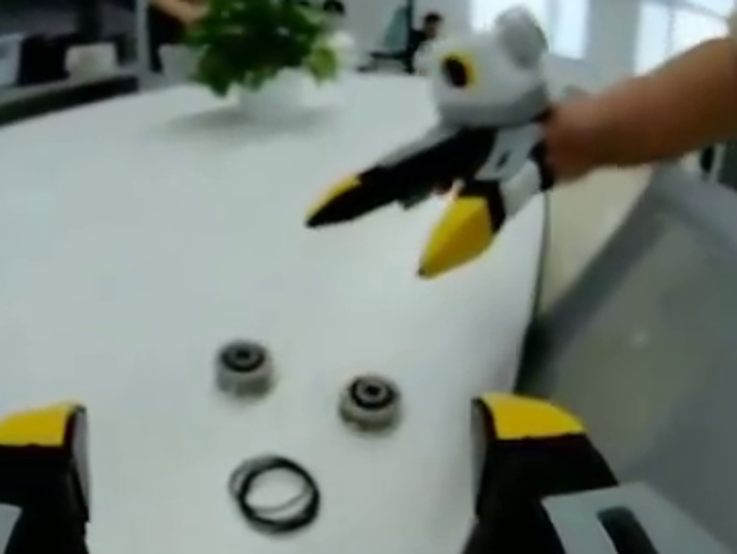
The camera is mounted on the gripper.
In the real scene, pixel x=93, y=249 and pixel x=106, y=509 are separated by 31.2 cm, point to point.
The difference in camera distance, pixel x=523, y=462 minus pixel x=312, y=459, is -16.9 cm.
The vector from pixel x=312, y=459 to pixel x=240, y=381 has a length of 7.2 cm.
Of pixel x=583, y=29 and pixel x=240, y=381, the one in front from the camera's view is pixel x=240, y=381.
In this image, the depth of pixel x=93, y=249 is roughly 40.8 cm.
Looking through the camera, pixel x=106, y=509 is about 19.3 cm away.
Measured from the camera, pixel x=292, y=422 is 27.9 cm away.
